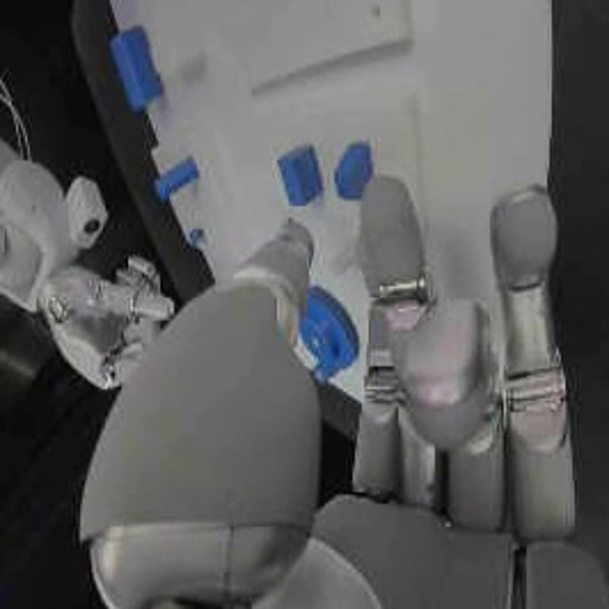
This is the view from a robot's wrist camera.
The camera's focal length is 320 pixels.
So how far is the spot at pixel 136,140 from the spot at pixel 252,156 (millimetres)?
356 millimetres

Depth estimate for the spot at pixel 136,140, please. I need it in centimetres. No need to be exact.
44 centimetres

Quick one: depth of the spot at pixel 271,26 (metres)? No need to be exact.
0.13 metres

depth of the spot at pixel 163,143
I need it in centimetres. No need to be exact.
32 centimetres

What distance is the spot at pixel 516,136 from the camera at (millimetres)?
80 millimetres

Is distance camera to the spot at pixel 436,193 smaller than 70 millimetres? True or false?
False

